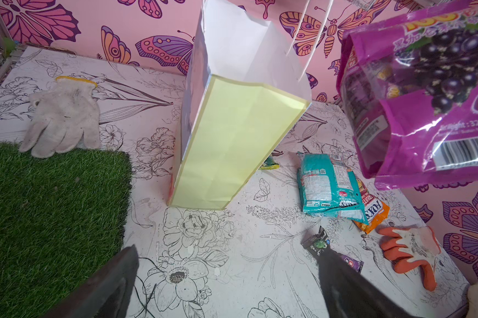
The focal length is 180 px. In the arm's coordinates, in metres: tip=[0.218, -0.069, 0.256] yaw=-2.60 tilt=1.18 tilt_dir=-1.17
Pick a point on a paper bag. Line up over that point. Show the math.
Paper bag: at (230, 144)
Where the gripper would land: (169, 298)
Offset right in the image ~ 0.027 m
Offset up in the image ~ 0.128 m
Image right, in the arm's axes = (cos(yaw), sin(yaw)) = (cos(-2.60), sin(-2.60)) = (-0.857, -0.516)
Image up, in the arm's axes = (-sin(yaw), cos(yaw)) = (0.516, -0.857)
Move = offset right * image right + offset up * image up = 0.027 * (-0.857, -0.516) + 0.128 * (0.516, -0.857) = (0.043, -0.124) m
New position = tip + move = (0.218, -0.069) + (0.043, -0.124) = (0.261, -0.193) m
Distance to move = sqrt(0.043**2 + (-0.124)**2) = 0.131 m
Lined up already (within 0.02 m)? 0.131 >= 0.02, so no
